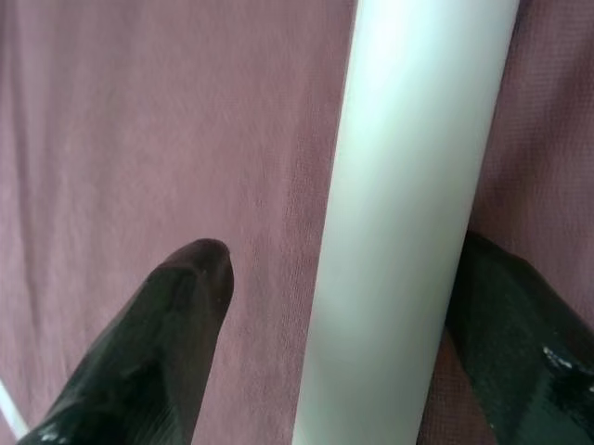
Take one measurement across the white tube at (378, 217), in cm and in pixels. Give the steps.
True size ~ 2.9 cm
Edges: (327, 210), (464, 231)
Size in pixels = sqrt((464 - 327)**2 + (231 - 210)**2) = 139 px
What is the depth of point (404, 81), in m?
0.073
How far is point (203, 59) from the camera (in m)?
0.159
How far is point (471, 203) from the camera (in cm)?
8.0
